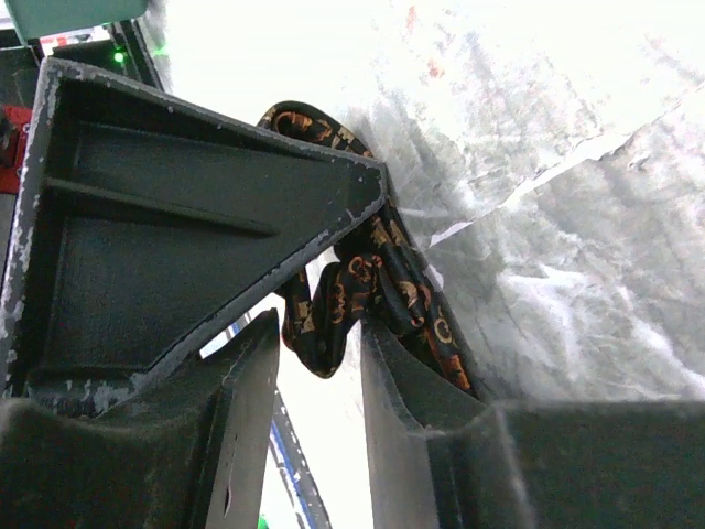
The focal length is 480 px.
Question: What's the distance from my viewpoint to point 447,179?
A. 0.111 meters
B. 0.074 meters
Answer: A

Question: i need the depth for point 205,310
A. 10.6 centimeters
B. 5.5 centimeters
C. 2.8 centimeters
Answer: A

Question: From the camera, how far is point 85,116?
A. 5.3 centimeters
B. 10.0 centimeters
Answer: B

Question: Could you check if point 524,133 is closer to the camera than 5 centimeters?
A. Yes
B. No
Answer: B

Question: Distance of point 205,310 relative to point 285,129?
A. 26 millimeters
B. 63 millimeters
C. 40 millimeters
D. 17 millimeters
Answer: B

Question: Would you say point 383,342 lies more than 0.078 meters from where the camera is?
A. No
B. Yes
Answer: B

